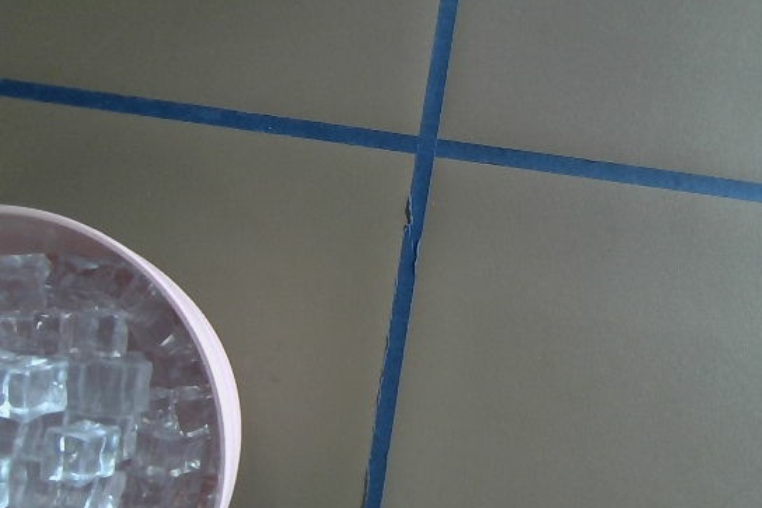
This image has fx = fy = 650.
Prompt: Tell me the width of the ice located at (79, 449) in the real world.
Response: 33 millimeters, roughly.

